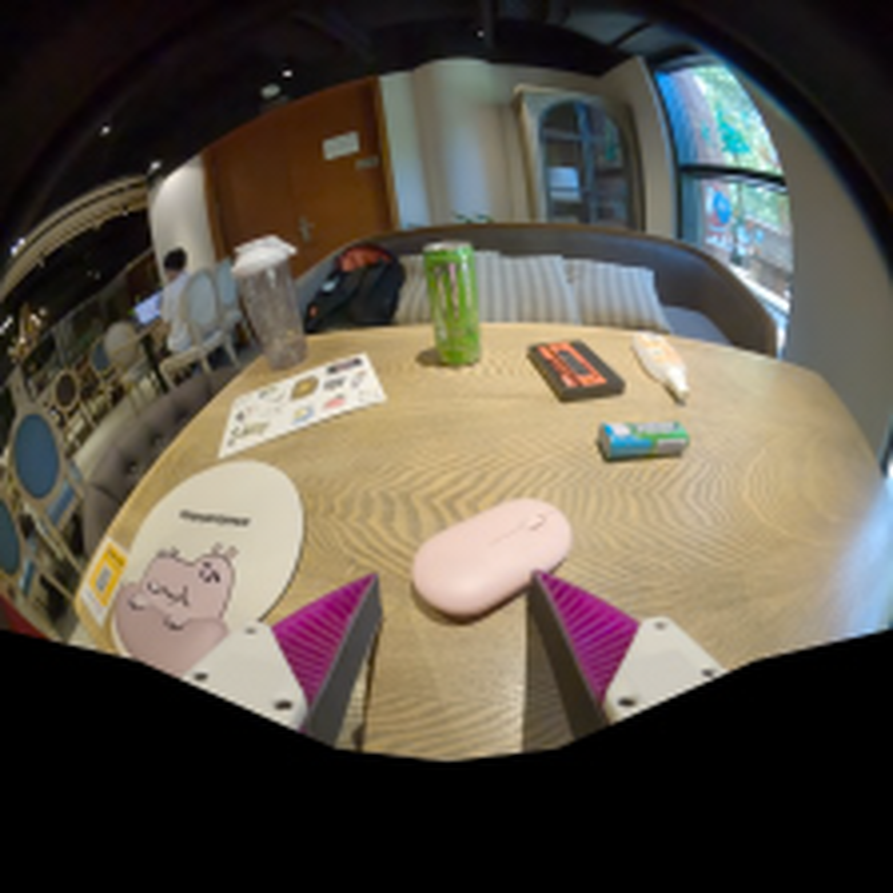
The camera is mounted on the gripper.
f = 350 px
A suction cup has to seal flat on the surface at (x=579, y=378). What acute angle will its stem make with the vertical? Approx. 1 degree
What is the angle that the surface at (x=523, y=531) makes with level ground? Approx. 4 degrees
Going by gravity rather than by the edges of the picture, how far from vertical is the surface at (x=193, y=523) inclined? Approx. 89 degrees
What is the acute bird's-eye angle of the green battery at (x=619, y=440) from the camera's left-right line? Approx. 7 degrees
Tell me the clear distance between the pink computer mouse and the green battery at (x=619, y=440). Approx. 84 millimetres
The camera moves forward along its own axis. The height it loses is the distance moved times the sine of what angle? Approx. 40 degrees
